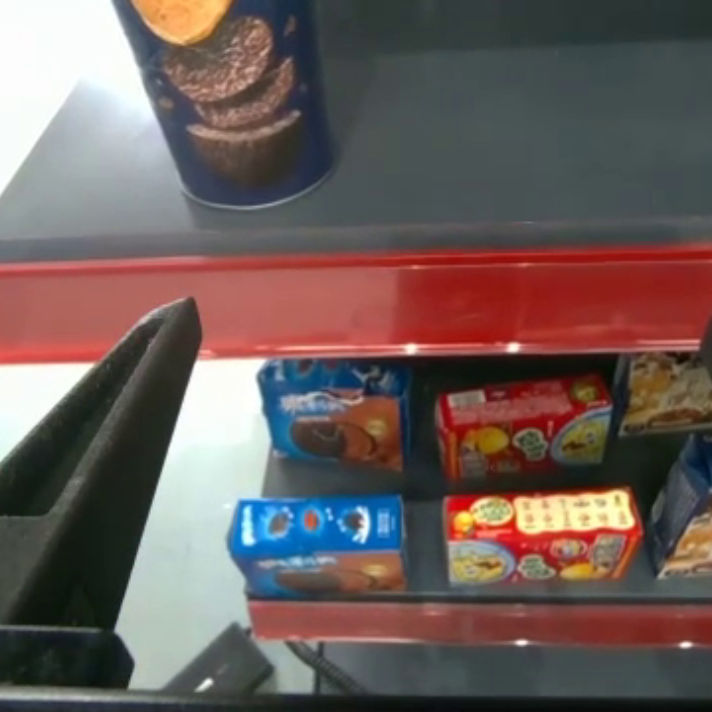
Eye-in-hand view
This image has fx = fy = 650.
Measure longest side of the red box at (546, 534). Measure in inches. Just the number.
5.5
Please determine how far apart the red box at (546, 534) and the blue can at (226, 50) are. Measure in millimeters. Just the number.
382
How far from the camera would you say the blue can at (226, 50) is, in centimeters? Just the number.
20.1
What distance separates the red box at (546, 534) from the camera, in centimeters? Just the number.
46.7
